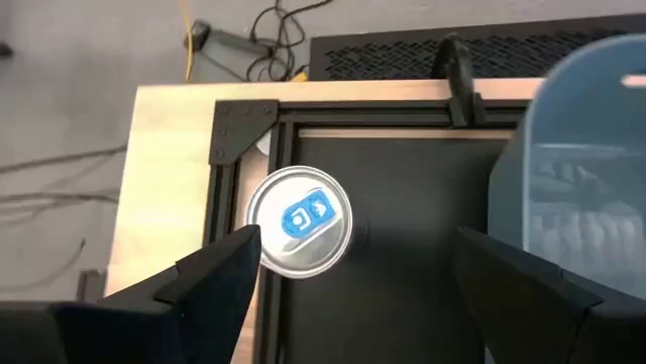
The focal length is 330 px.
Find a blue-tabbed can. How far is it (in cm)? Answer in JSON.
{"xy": [300, 221], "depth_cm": 15.6}
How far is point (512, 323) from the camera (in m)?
0.076
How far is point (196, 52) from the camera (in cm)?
136.5
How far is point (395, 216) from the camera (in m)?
0.278
